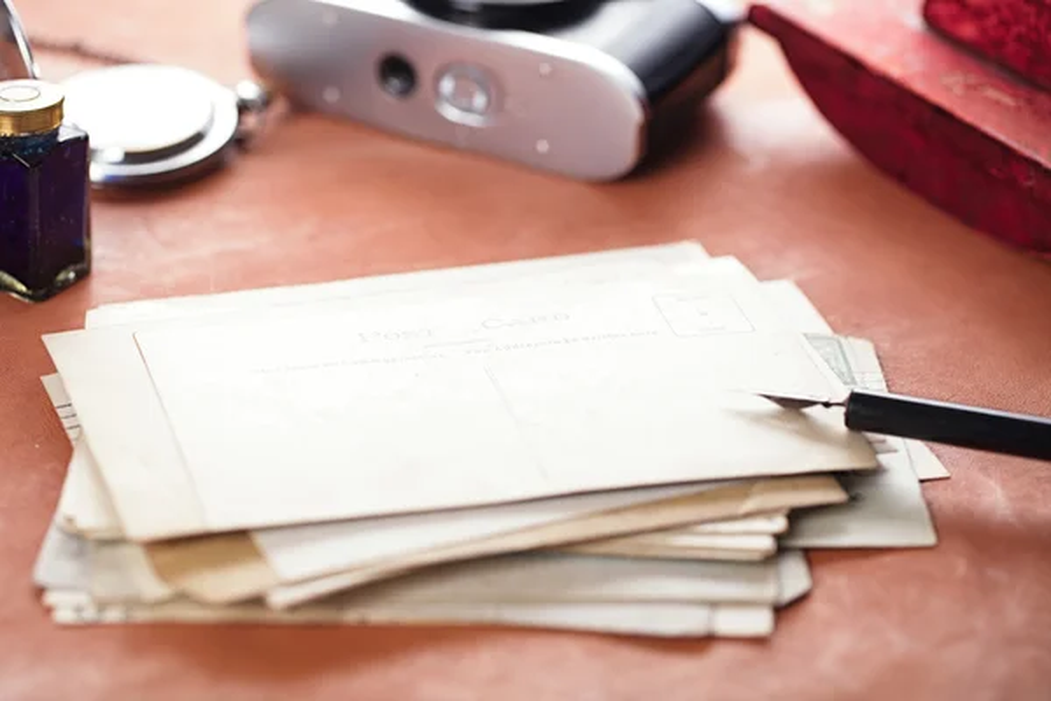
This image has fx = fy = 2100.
Which one is closer up, the stack of old postcard or point (x=908, y=102)? Tell me briefly.
=> The stack of old postcard, it seems.
Point (x=640, y=25) vs point (x=151, y=521): how much deeper into the scene is the first in cm? Tell me briefly.
=> 13.9 centimetres behind.
Is point (x=806, y=482) out past 70 centimetres from the camera? Yes or no?
=> No.
How long would a straight line from point (x=908, y=102) to the stack of old postcard at (x=470, y=453) be in cm? Tell me briefly.
=> Estimated: 17.1 centimetres.
